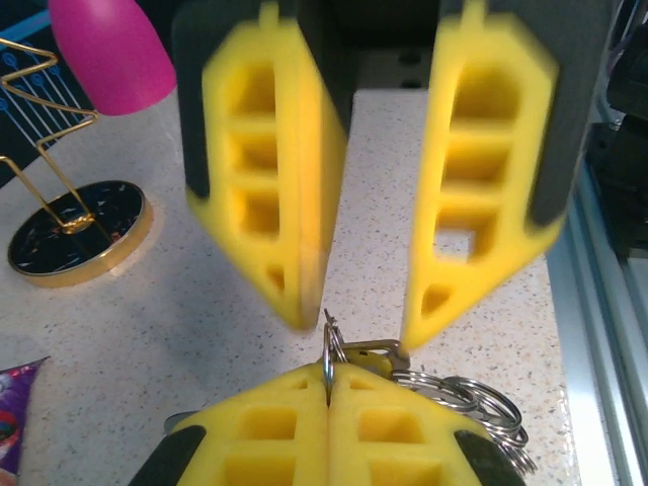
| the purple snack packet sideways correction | 25.1 centimeters to the left |
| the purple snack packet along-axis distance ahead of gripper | 15.7 centimeters |
